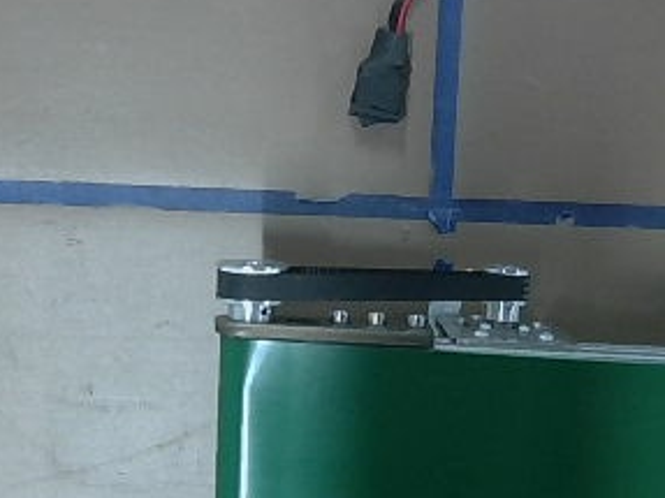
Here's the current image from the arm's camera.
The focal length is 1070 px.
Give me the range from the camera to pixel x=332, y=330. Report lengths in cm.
The depth is 39.4 cm.
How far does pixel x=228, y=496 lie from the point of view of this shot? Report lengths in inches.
Roughly 15.8 in from the viewpoint.
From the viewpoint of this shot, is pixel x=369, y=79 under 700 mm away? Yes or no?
yes
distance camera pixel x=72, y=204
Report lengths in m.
About 0.463 m.
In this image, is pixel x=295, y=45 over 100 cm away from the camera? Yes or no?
no
